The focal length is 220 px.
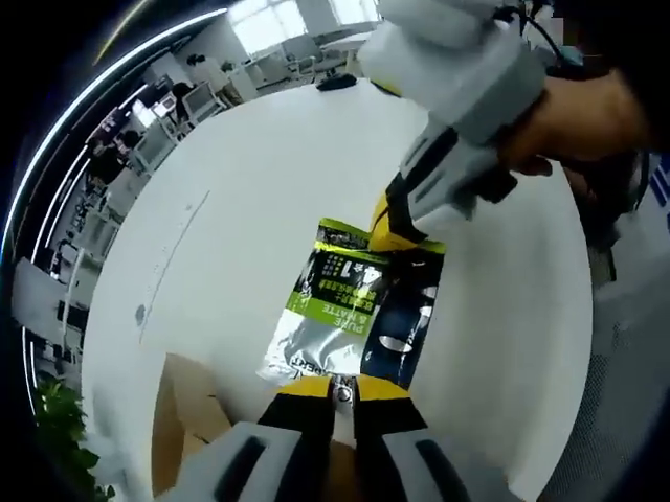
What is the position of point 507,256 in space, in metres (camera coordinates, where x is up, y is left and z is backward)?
(0.015, -0.150, -0.164)

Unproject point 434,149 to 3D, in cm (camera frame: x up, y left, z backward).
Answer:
(8.2, -5.9, -12.0)

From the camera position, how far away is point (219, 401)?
17.1 cm

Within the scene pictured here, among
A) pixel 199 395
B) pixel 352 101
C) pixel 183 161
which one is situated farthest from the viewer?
pixel 183 161

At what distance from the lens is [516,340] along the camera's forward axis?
13.5 centimetres

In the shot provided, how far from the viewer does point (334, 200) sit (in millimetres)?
232

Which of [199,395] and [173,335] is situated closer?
[199,395]

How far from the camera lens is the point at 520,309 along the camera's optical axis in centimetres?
14.4

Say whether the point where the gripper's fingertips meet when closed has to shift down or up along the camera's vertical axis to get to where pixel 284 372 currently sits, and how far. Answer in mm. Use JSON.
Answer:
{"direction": "down", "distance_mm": 35}

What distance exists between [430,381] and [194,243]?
0.341 metres

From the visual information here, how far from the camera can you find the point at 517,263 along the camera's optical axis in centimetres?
15.9

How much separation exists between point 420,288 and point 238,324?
0.576ft

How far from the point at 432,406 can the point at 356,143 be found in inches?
12.37

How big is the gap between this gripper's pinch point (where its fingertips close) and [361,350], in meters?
0.042

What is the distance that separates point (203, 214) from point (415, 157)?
319 mm

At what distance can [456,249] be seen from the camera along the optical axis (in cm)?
17.9

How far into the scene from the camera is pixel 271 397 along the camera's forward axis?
0.164 m

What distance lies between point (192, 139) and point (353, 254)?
0.818 metres

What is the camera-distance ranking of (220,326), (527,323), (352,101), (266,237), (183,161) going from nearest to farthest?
1. (527,323)
2. (220,326)
3. (266,237)
4. (352,101)
5. (183,161)

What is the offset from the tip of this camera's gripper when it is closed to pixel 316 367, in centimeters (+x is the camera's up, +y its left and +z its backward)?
(-2.6, 2.0, -4.1)

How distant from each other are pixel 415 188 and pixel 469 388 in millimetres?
154

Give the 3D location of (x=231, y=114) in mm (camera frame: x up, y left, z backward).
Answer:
(531, 379, -523)

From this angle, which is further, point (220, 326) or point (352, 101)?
point (352, 101)

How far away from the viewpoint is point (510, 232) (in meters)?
0.171

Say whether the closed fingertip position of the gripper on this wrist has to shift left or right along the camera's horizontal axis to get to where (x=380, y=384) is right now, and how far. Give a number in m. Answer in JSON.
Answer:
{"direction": "right", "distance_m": 0.019}

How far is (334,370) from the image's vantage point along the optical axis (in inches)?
6.35

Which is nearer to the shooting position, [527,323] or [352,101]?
[527,323]
